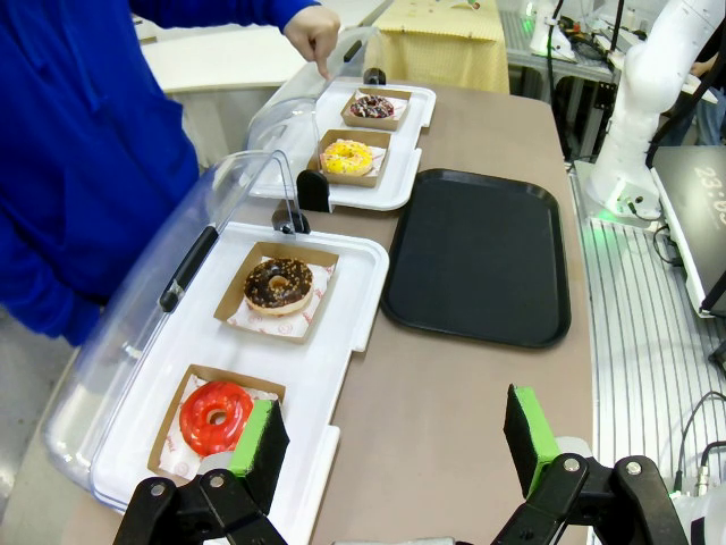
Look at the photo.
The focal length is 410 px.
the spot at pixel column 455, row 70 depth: 1661 mm.
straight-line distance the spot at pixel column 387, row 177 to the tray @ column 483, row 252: 229 mm.
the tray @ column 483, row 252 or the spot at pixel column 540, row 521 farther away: The tray @ column 483, row 252.
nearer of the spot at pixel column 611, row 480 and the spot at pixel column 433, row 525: The spot at pixel column 611, row 480.
